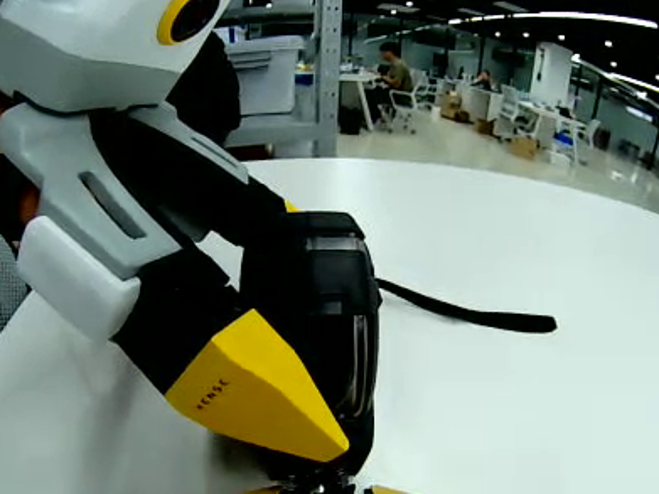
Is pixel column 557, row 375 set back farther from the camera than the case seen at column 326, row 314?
yes
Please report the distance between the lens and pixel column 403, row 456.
13.2 cm
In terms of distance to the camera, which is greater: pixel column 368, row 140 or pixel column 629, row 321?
pixel column 368, row 140
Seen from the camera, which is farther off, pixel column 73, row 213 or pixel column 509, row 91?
pixel column 509, row 91
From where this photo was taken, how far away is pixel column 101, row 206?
8.1 cm
